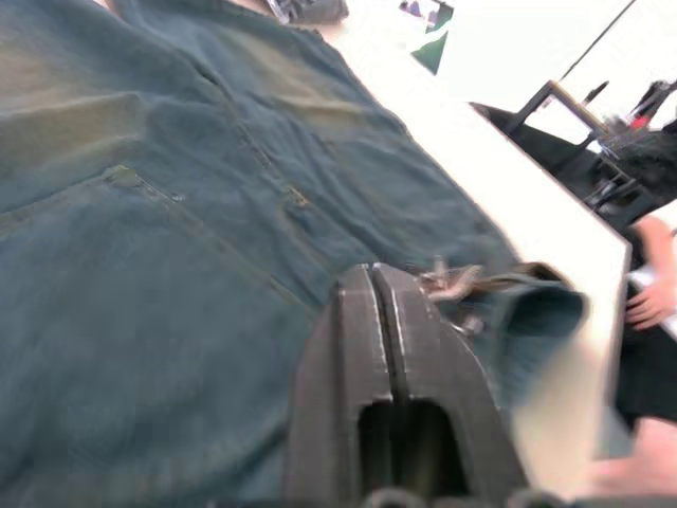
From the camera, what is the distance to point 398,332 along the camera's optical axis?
6.8 centimetres

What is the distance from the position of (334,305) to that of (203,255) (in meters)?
0.165

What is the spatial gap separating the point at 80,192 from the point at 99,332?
3.32 inches

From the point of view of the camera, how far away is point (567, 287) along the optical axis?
0.950 feet

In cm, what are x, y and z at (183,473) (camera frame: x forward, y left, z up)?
(15.1, 5.6, -8.2)

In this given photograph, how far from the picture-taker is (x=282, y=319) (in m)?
0.222

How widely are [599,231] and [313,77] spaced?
0.497m

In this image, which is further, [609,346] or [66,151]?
[609,346]

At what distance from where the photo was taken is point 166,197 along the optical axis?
0.240 m

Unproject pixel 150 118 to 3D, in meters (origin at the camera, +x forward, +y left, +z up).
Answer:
(0.277, 0.125, 0.088)

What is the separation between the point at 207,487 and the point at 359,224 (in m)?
0.202

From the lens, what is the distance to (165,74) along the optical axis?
1.017 feet

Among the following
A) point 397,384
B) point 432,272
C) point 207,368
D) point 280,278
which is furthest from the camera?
point 432,272

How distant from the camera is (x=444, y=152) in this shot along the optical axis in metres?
0.512

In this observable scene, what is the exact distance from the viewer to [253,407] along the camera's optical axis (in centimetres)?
18.1

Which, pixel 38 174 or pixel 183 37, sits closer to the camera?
pixel 38 174

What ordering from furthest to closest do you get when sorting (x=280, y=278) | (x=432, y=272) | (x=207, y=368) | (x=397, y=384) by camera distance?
(x=432, y=272)
(x=280, y=278)
(x=207, y=368)
(x=397, y=384)

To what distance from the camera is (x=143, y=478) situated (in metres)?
0.144

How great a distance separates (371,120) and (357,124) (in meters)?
0.030

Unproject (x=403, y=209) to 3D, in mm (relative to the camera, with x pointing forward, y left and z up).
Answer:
(362, -57, 36)

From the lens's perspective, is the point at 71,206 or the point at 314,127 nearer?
the point at 71,206

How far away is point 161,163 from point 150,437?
0.164m

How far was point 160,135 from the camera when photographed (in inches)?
10.66
